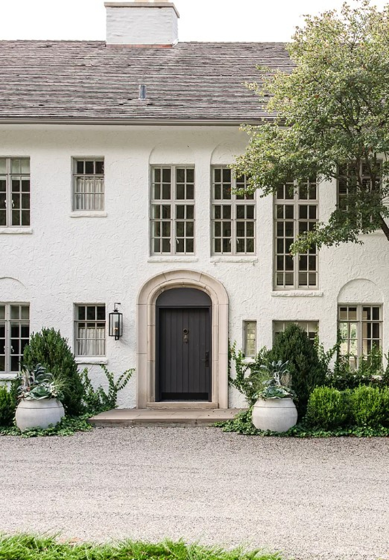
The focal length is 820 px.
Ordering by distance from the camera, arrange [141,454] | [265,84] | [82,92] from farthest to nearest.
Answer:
[82,92], [265,84], [141,454]

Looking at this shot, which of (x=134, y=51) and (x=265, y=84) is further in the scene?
(x=134, y=51)

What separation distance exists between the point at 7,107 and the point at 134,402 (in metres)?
7.23

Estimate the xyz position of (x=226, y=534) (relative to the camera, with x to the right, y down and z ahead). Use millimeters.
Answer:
(305, 2446, 7859)

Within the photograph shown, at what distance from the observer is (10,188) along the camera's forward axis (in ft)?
61.4

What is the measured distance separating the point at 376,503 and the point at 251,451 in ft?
13.9

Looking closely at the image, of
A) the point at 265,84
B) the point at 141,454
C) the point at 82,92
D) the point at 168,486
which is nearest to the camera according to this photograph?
the point at 168,486

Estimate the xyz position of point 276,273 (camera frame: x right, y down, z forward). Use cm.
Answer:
(187, -16, 1864)

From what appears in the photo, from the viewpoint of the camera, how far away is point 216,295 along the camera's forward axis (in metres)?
18.4

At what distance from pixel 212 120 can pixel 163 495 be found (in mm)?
10071

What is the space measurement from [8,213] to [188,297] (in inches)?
180

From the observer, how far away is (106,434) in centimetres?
1536

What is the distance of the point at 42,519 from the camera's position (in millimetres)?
8492

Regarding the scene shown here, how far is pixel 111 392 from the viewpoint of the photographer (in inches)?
723

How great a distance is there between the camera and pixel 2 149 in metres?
18.7

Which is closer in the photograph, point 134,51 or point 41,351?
point 41,351

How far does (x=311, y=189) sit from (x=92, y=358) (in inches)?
243

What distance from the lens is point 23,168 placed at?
1886 centimetres

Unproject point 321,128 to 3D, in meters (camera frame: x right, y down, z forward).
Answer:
(2.38, -2.84, 15.30)

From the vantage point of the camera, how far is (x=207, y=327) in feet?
61.3

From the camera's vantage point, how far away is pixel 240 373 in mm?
18219

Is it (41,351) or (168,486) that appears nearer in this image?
(168,486)

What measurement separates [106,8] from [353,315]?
1090cm
